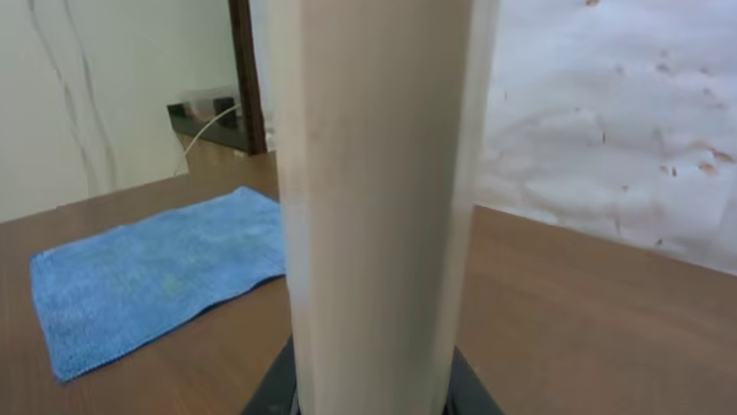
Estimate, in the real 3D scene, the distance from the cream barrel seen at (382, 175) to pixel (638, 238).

approx. 18.7 inches

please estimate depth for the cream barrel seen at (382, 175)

approx. 2.1 inches

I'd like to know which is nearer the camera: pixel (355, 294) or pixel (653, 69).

pixel (355, 294)

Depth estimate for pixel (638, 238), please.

approx. 16.9 inches

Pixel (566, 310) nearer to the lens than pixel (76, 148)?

yes

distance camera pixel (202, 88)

approx. 64.0 inches

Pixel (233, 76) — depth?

approx. 66.8 inches

